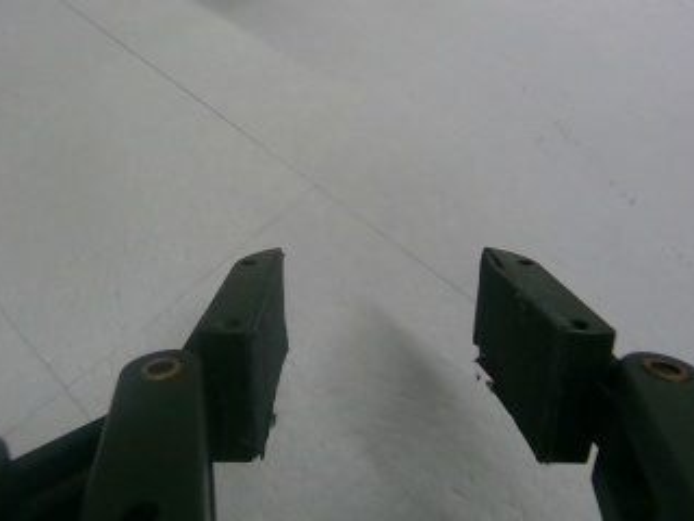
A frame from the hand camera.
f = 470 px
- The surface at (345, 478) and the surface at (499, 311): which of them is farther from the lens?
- the surface at (345, 478)
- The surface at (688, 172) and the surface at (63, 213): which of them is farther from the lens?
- the surface at (688, 172)
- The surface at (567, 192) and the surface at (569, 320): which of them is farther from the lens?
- the surface at (567, 192)
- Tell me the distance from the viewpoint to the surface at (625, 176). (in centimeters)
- 16.9 cm
